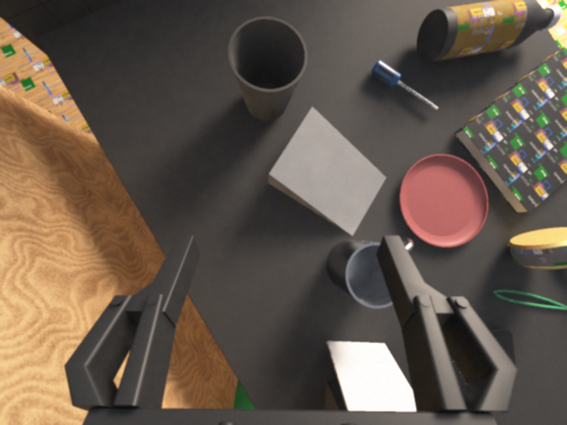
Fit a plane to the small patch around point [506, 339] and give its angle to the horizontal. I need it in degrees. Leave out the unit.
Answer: 0
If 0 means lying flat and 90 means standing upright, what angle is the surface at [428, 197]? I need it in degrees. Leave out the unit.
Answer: 0
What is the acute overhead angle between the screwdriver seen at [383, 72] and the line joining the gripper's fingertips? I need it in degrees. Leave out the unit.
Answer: 33
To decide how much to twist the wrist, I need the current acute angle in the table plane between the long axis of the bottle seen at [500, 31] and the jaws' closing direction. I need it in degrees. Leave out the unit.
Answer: 13
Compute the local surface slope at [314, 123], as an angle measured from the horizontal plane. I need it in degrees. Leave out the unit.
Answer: 20
